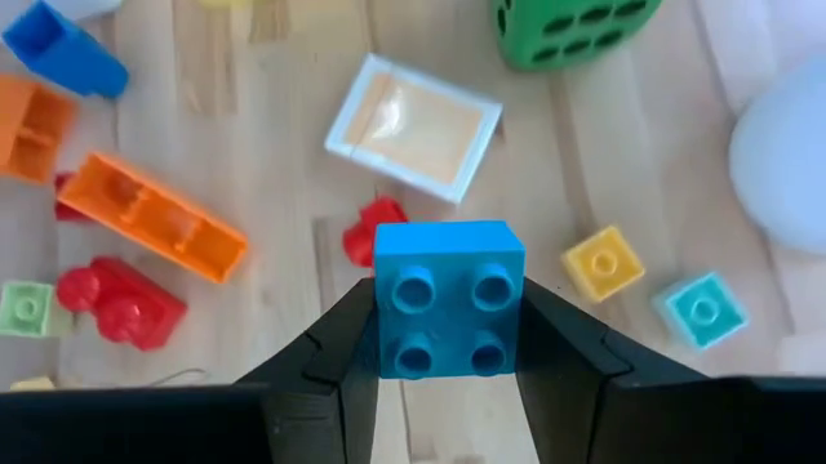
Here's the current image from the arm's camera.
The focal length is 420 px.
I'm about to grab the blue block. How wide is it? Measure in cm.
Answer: 3.1 centimeters
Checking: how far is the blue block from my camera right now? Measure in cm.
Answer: 8.8 centimeters
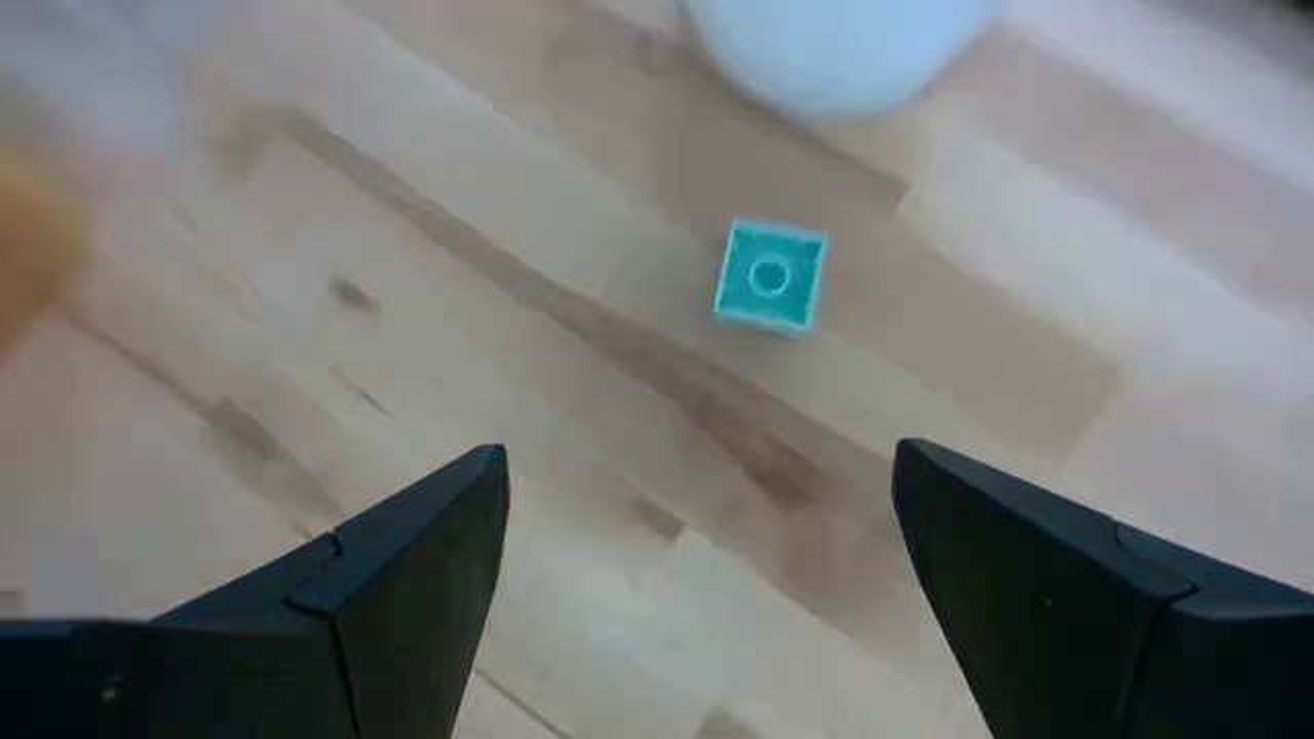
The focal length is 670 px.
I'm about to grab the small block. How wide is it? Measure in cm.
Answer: 3.2 centimeters
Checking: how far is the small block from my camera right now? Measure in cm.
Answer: 22.4 centimeters
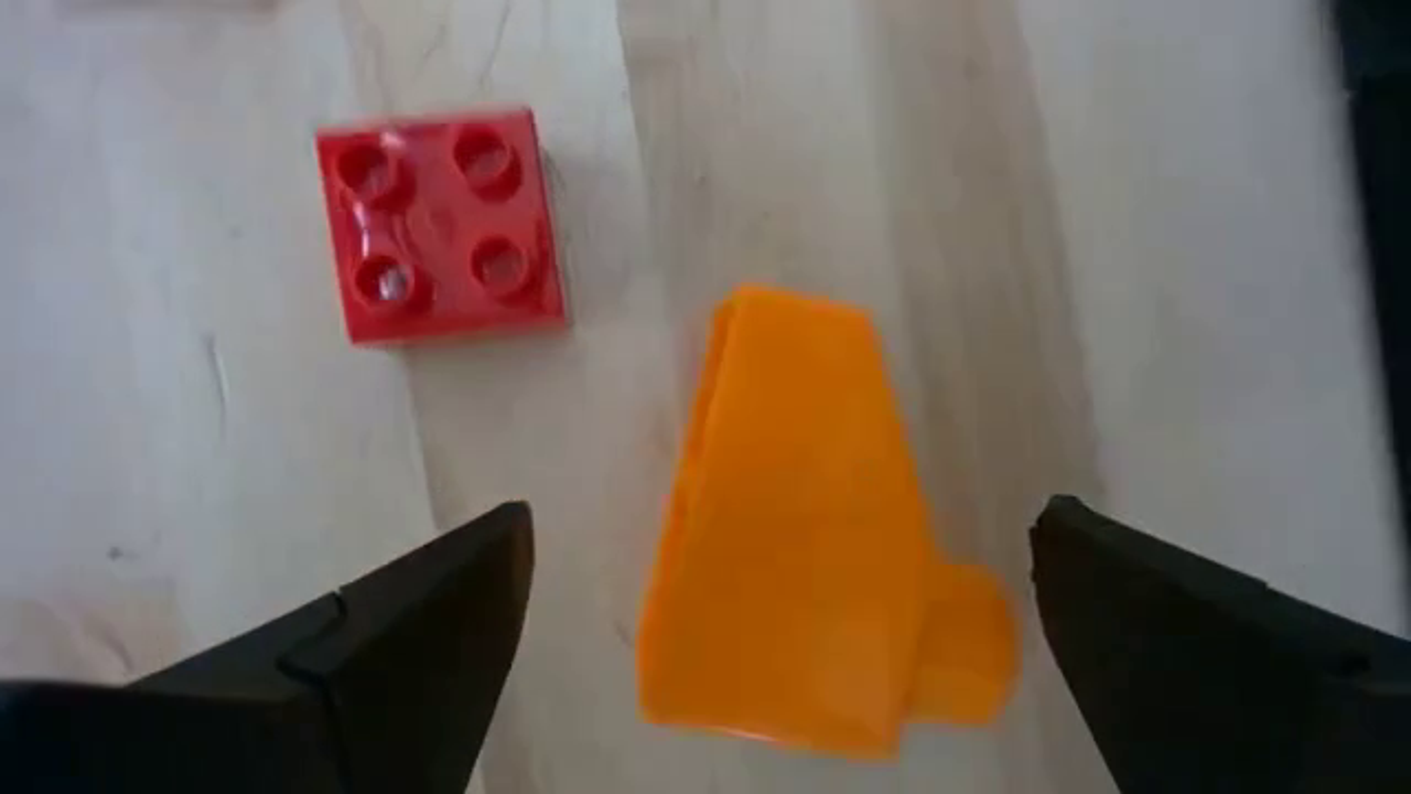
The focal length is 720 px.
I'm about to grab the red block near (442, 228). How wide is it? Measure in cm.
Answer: 3.1 centimeters
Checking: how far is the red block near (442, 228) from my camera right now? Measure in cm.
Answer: 10.4 centimeters
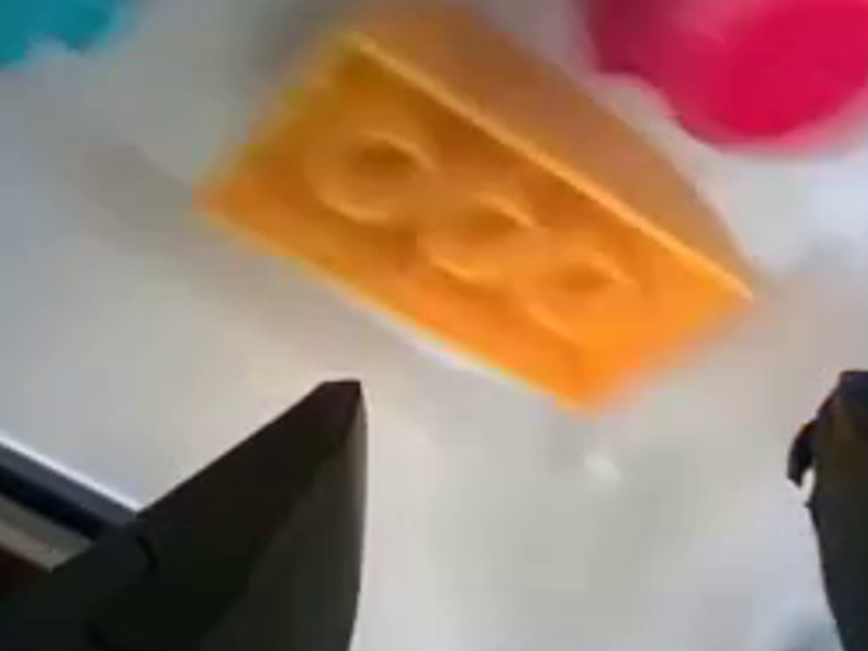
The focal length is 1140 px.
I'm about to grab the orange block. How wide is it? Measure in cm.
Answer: 3.6 centimeters
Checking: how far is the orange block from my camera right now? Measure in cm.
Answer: 13.5 centimeters
